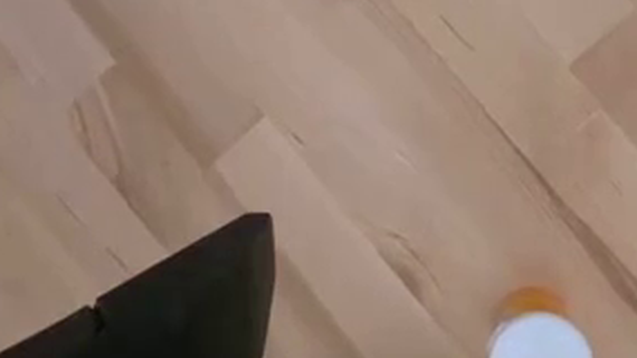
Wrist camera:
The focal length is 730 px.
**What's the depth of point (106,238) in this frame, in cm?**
It's about 42.9 centimetres away.

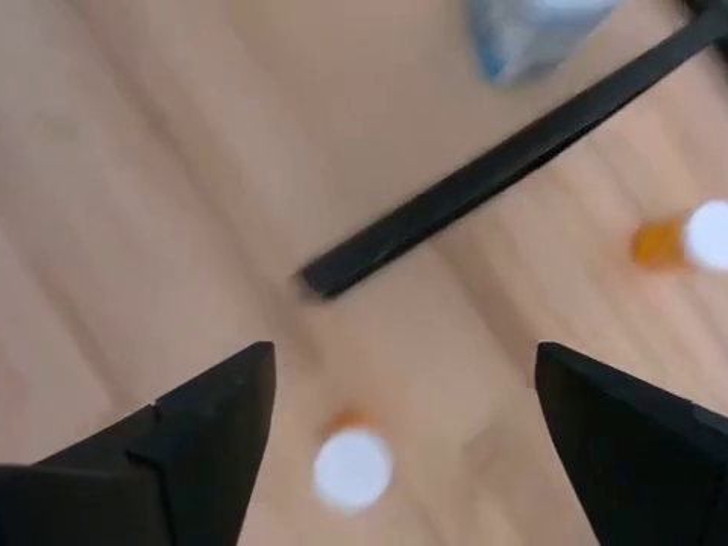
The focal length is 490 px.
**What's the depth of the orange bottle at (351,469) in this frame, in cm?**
It's about 28.6 centimetres away.

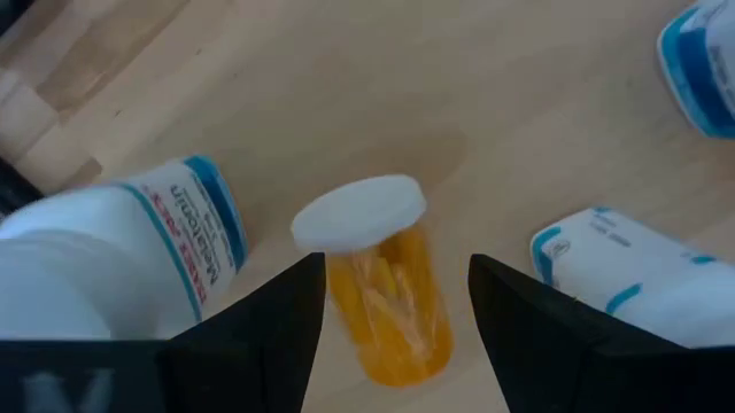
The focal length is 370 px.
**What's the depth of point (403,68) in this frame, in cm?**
It's about 13.5 centimetres away.

